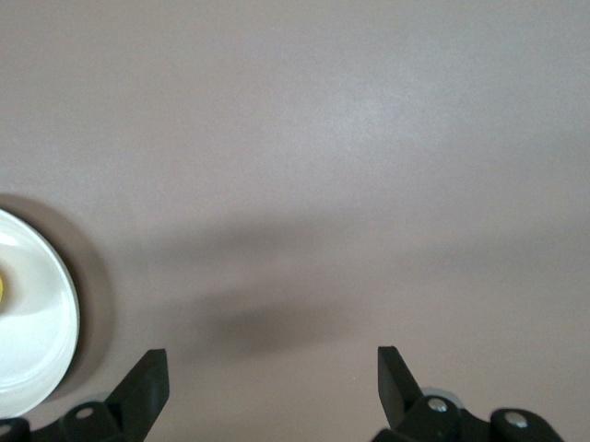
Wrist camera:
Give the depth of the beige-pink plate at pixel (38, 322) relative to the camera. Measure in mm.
310 millimeters

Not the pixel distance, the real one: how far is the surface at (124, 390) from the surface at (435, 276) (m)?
0.255 meters

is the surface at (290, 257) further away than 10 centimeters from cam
yes

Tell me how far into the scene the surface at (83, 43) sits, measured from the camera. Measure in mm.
285 millimeters

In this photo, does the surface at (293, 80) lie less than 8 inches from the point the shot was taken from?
no

